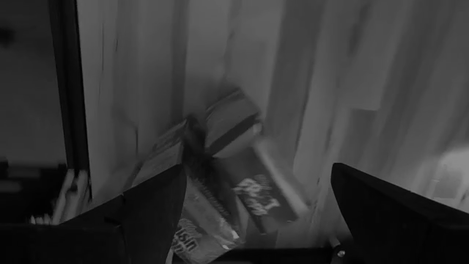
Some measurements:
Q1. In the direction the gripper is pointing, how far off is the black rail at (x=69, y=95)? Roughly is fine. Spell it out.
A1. Thirteen centimetres

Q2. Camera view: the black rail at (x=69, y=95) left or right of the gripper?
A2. Left

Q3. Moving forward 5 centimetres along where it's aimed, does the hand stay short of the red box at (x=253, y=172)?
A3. No

